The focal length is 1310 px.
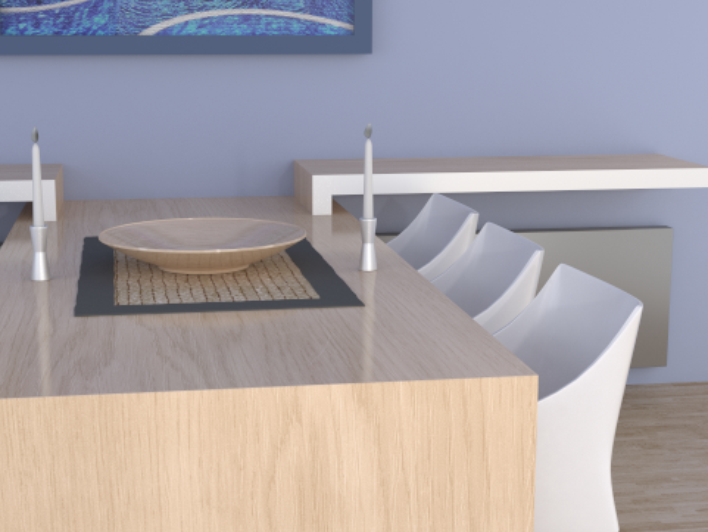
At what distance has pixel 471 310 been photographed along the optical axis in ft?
11.1

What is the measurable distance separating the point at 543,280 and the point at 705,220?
656 mm

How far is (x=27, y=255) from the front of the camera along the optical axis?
10.8ft

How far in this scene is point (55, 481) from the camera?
2.07 m

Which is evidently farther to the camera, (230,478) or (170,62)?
(170,62)

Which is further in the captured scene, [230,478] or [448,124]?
[448,124]

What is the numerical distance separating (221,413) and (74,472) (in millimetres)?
251

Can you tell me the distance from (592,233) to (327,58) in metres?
1.10

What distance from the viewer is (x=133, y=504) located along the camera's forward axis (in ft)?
6.91

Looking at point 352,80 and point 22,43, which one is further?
point 352,80

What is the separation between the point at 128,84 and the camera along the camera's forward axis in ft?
14.0

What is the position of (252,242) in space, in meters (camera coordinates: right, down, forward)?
(-0.25, -0.06, 3.24)

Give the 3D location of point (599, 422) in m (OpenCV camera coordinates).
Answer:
(0.45, 0.29, 2.39)

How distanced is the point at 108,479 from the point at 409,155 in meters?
2.56

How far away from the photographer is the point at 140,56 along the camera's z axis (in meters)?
4.26

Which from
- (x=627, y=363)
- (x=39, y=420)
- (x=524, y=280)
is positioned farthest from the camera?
(x=524, y=280)

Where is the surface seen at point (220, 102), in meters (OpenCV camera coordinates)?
(-0.44, -0.54, 4.33)

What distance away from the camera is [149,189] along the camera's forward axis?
4.34m

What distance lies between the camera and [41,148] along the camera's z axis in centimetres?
426

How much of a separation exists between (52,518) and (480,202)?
270 cm

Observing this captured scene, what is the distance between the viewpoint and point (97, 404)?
2064 mm

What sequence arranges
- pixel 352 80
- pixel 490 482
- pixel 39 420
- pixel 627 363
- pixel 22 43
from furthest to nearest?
pixel 352 80 → pixel 22 43 → pixel 627 363 → pixel 490 482 → pixel 39 420

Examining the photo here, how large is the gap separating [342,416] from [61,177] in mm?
2301
